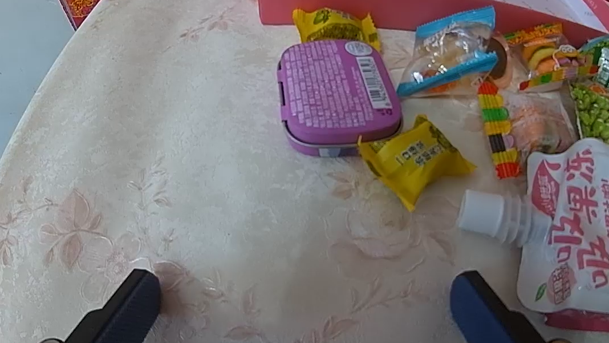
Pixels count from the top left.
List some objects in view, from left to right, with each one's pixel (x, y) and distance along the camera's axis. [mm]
1. yellow wrapped candy: [325, 23], 163 mm
2. purple tin box: [334, 93], 138 mm
3. yellow wrapped candy: [407, 162], 121 mm
4. clear blue snack packet: [450, 56], 144 mm

